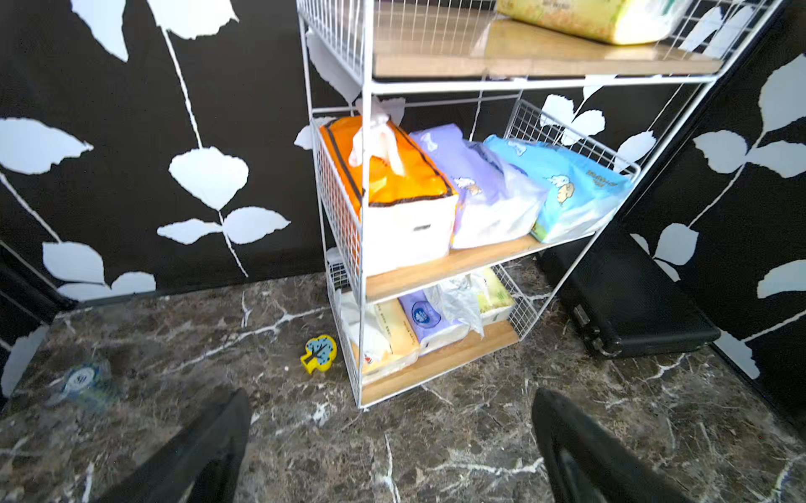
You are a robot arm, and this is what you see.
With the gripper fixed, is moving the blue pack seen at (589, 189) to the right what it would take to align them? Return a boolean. false
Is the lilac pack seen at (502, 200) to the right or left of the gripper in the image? right
